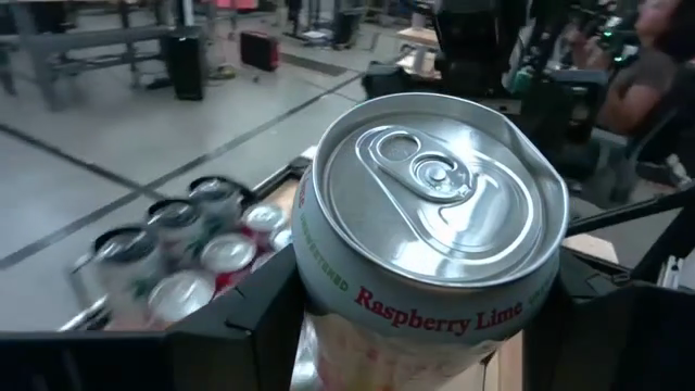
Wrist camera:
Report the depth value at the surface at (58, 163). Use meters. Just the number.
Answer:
2.29
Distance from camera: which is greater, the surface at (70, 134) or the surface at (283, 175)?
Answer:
surface at (70, 134)
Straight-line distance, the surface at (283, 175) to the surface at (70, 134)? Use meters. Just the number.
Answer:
2.69
